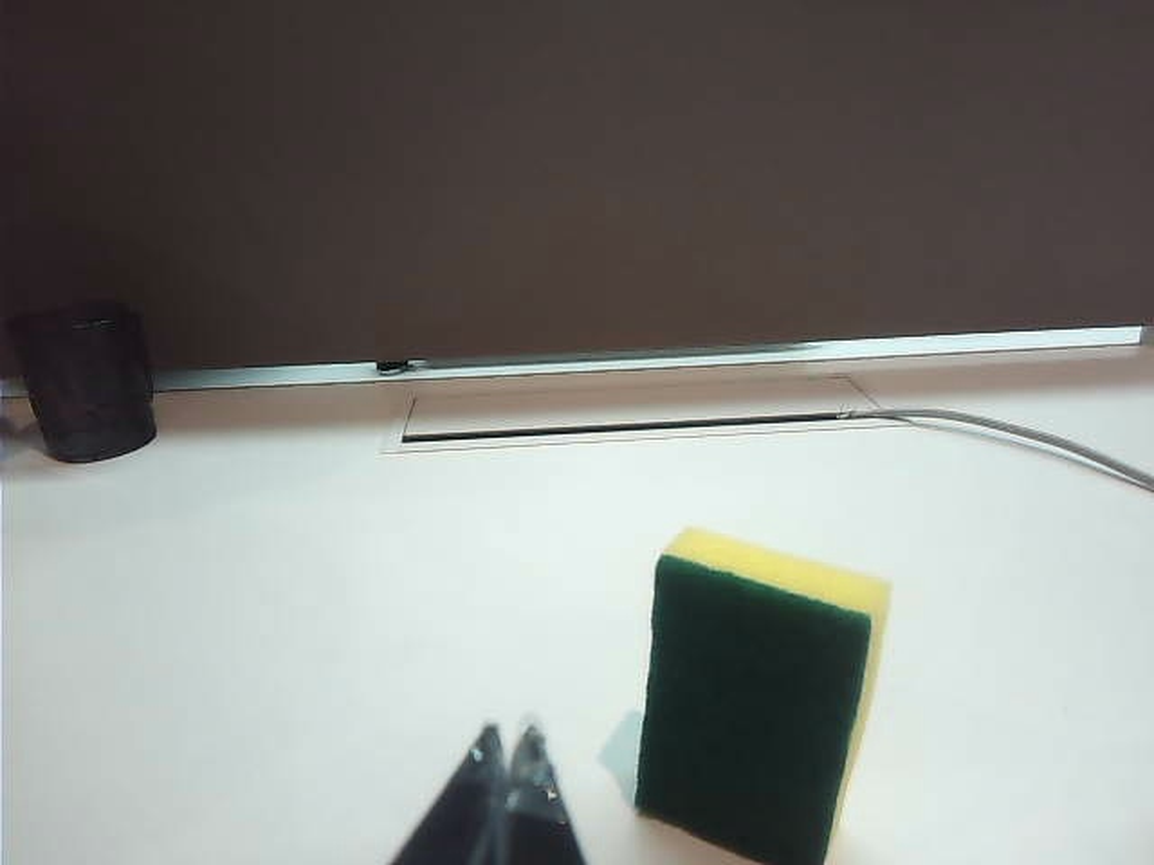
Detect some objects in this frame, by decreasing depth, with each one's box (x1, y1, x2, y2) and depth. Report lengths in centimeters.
- black cup: [7, 301, 155, 463], 59.0 cm
- gray cable: [838, 407, 1154, 492], 55.8 cm
- green and yellow sponge: [637, 530, 889, 865], 26.7 cm

